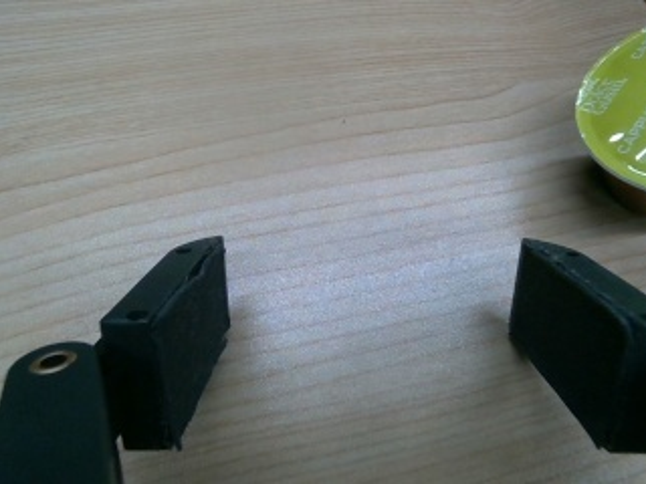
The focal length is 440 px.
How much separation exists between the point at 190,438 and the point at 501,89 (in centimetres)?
13.9

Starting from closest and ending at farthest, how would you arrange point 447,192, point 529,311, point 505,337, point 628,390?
point 628,390 < point 529,311 < point 505,337 < point 447,192

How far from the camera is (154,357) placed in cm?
6.3

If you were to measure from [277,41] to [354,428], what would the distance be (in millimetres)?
132

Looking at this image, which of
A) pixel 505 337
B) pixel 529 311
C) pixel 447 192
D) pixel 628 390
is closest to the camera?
pixel 628 390

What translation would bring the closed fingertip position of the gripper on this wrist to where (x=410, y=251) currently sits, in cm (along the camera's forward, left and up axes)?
(0.3, -1.2, 0.5)

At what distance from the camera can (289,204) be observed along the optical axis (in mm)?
124

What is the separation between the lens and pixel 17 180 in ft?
0.421

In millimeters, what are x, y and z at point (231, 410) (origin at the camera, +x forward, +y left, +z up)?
(97, 20, -37)

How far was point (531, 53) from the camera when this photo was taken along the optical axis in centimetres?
15.5

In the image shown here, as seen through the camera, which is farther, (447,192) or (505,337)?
(447,192)

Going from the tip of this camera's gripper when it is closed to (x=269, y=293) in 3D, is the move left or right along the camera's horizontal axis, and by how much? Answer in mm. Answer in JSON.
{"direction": "left", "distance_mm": 25}

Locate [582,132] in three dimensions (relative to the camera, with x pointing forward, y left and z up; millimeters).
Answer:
(105, -63, 27)

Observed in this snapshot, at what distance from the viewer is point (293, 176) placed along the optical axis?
0.128 metres

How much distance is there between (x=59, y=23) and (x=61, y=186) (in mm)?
80

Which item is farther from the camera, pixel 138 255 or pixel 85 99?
pixel 85 99

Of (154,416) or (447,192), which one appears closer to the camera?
(154,416)

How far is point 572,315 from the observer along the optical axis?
2.79 inches

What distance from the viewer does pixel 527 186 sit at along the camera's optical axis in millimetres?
126

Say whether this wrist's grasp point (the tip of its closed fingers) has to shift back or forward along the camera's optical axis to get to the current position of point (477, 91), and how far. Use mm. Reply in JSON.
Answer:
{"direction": "forward", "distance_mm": 32}

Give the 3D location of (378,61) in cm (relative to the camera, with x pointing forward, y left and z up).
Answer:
(15.3, -1.9, 6.3)

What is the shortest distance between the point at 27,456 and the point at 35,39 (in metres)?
0.168

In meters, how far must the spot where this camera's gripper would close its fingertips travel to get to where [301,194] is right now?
0.030

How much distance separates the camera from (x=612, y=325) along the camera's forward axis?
0.201ft

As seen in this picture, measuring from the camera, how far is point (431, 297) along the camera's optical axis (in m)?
0.110

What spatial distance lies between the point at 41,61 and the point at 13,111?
0.025 meters

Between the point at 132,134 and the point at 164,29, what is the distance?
52 millimetres
